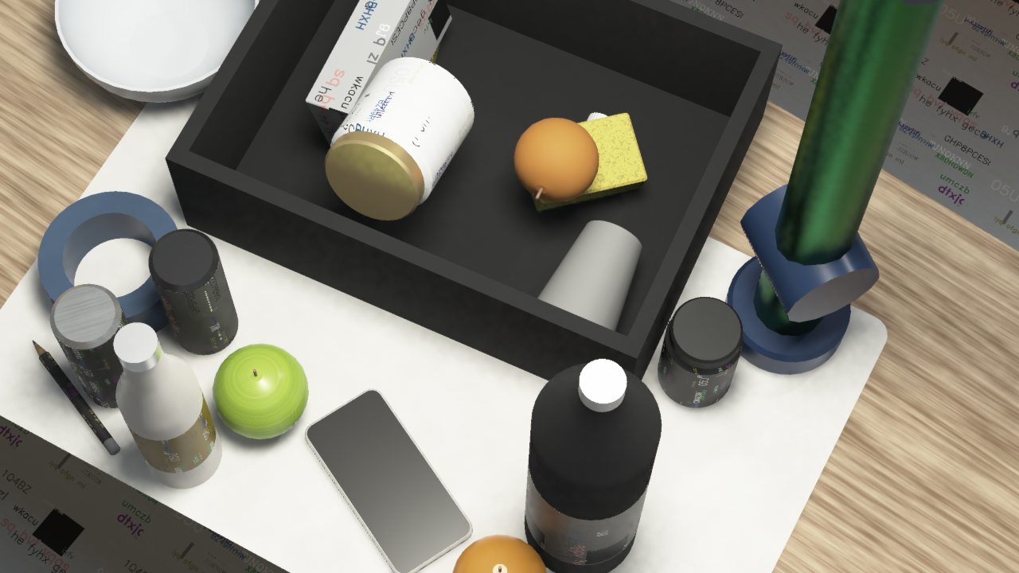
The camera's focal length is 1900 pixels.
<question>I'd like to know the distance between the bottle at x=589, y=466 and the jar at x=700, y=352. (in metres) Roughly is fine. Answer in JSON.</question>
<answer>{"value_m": 0.2}</answer>
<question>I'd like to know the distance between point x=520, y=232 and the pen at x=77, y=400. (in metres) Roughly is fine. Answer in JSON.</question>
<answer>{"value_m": 0.4}</answer>
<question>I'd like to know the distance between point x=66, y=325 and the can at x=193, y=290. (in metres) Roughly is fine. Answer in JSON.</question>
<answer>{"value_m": 0.1}</answer>
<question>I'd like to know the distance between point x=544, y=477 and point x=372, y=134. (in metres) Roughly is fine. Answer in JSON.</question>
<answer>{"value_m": 0.3}</answer>
